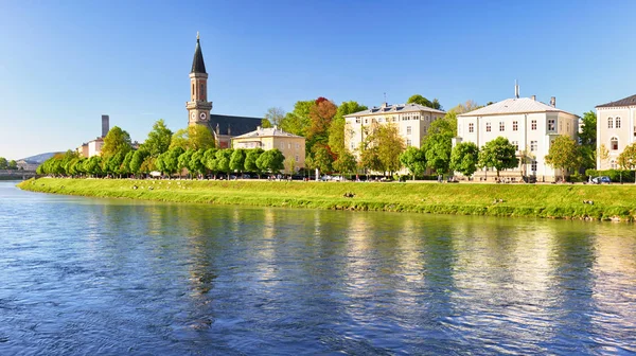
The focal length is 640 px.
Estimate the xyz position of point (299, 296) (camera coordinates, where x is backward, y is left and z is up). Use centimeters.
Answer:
(-2414, 70, -447)

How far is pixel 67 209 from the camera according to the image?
71125mm

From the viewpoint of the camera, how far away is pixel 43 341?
1856 centimetres

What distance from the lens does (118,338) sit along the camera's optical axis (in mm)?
18844

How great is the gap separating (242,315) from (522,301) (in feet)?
33.0

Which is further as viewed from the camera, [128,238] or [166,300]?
[128,238]

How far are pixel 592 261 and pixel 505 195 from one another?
116ft

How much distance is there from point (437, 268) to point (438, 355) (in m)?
12.6

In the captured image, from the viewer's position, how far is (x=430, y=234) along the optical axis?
143 ft

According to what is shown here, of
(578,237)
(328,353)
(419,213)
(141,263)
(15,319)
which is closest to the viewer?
(328,353)

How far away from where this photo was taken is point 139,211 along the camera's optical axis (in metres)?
68.8

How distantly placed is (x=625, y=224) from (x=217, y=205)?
47060mm

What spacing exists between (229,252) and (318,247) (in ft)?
17.3

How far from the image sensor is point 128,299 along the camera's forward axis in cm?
2362

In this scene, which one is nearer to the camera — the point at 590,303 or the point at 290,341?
the point at 290,341

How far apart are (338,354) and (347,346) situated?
2.22 feet

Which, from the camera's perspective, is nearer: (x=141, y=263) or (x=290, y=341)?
(x=290, y=341)

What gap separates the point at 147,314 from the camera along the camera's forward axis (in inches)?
847

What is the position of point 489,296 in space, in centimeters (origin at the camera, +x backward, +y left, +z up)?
(-2394, -641, -443)

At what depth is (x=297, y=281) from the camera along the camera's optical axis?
27.0 m

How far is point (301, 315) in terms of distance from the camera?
2139 cm

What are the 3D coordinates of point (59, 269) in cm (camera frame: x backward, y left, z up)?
(-2969, 1199, -426)

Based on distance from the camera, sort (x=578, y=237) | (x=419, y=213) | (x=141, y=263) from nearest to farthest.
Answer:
(x=141, y=263), (x=578, y=237), (x=419, y=213)
